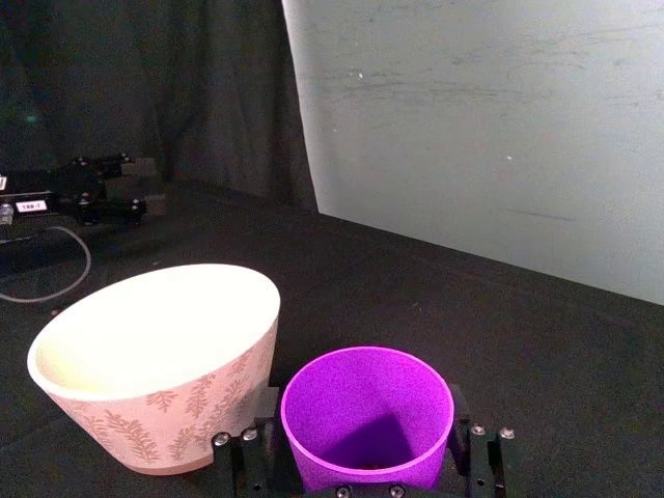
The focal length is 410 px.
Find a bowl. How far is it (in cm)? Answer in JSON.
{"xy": [157, 398], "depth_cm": 17.4}
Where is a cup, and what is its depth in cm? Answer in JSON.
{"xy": [365, 416], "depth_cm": 16.6}
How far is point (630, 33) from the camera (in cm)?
51.3
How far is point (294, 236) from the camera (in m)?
0.534
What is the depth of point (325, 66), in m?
0.891
